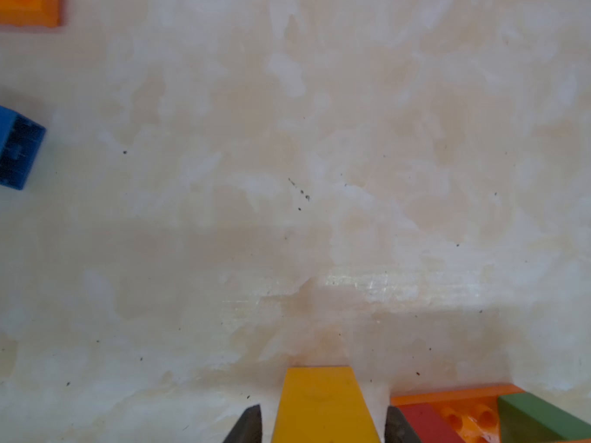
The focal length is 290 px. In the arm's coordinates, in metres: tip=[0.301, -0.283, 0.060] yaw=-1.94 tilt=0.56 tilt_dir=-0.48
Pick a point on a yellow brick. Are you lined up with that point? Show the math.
Yellow brick: pixel (327, 440)
Going straight down, the gripper lands at: (323, 418)
Offset right in the picture ≈ 0.000 m
Offset up in the picture ≈ 0.000 m
Picture right, in the arm's axes = (cos(yaw), sin(yaw)) = (cos(-1.94), sin(-1.94)) = (-0.361, -0.933)
Picture up, in the arm's axes = (-sin(yaw), cos(yaw)) = (0.933, -0.361)
Move = offset right × picture right + offset up × picture up = 0.000 × (-0.361, -0.933) + 0.000 × (0.933, -0.361) = (0.000, 0.000) m
Goal = tip + move = (0.301, -0.283) + (0.000, 0.000) = (0.301, -0.283) m
Distance to move = √(0.000² + 0.000²) = 0.000 m
Lined up (within 0.02 m)? 0.000 < 0.02, so yes
